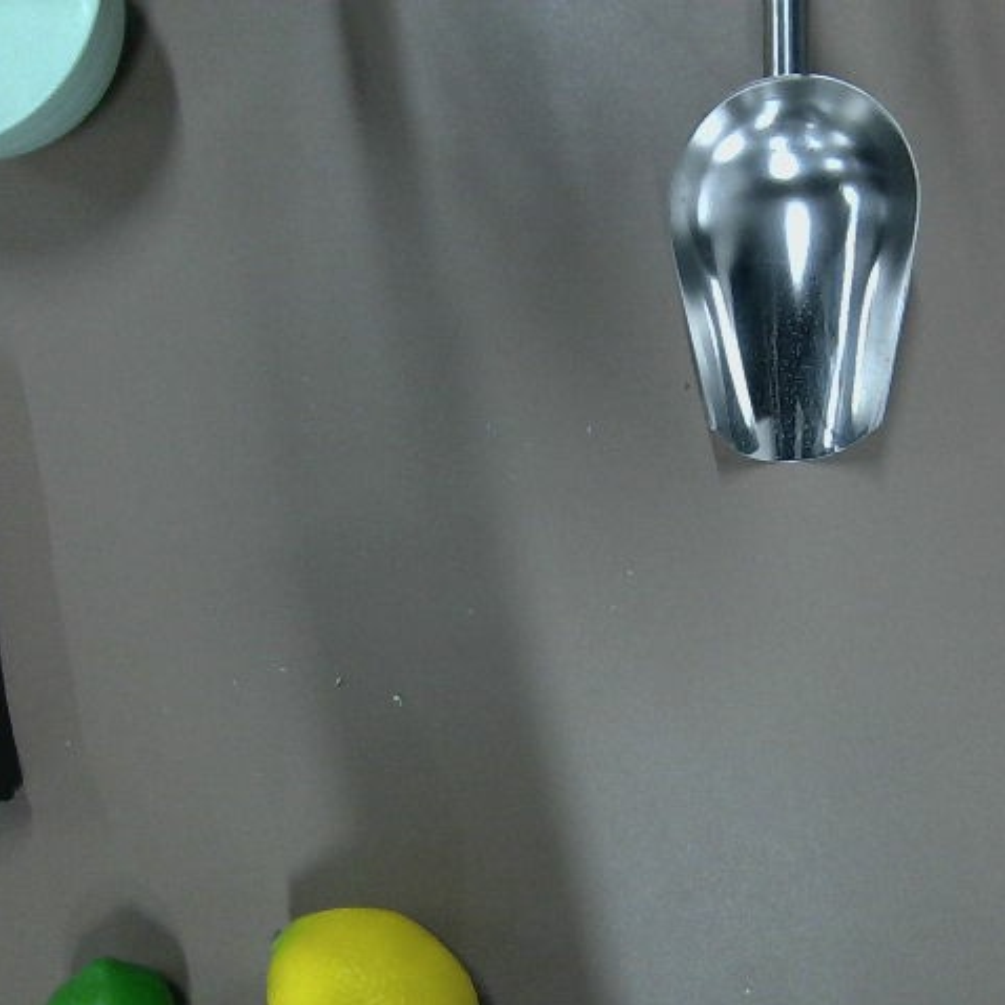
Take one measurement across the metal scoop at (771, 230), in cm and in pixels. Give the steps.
True size ≈ 9.4 cm
Opposite edges: (673, 230), (915, 230)
Size in pixels = 915 - 673 = 242 px
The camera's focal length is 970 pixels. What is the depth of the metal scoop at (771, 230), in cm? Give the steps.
Depth = focal length × true size / size in pixels = 970 × 9.4 / 242 = 37.7 cm
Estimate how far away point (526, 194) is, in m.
0.421
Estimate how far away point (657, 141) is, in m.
0.419
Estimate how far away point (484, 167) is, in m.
0.423
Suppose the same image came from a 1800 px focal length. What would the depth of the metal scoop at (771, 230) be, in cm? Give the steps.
Depth = focal length × true size / size in pixels = 1800 × 9.4 / 242 = 69.9 cm
